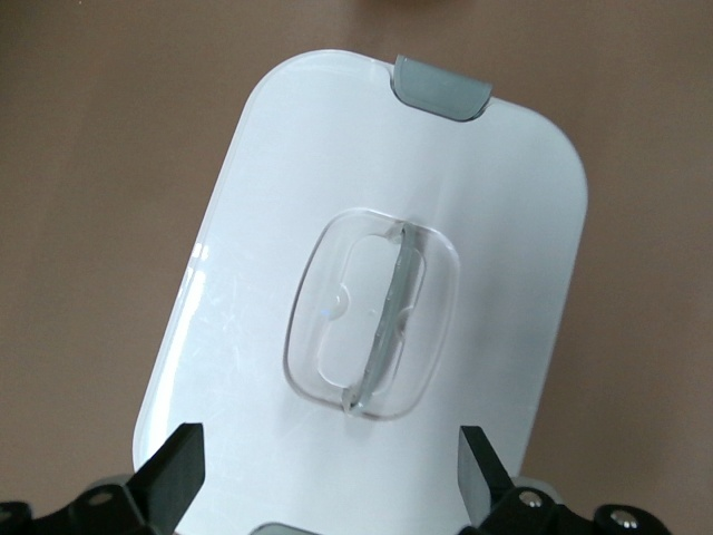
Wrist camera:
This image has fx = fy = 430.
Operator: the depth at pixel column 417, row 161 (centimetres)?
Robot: 28 centimetres
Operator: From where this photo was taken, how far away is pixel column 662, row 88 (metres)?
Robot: 0.43 metres
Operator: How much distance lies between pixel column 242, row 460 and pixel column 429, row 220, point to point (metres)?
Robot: 0.19 metres
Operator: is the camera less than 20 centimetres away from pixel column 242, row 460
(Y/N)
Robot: N
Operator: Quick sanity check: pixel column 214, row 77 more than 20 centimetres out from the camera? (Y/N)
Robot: Y
